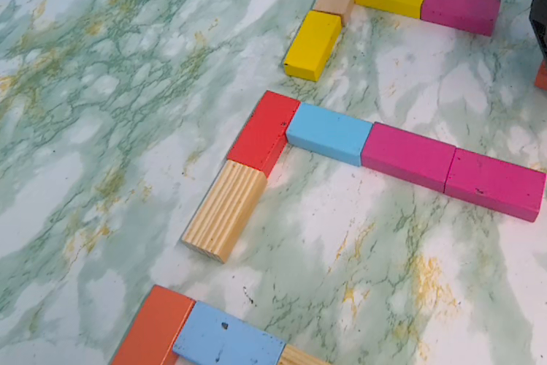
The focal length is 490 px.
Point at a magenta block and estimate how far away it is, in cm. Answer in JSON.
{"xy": [502, 186], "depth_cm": 31.7}
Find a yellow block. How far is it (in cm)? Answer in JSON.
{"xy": [322, 25], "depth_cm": 40.5}
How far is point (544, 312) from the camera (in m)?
0.29
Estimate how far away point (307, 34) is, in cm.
40.1
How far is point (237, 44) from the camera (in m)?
0.42
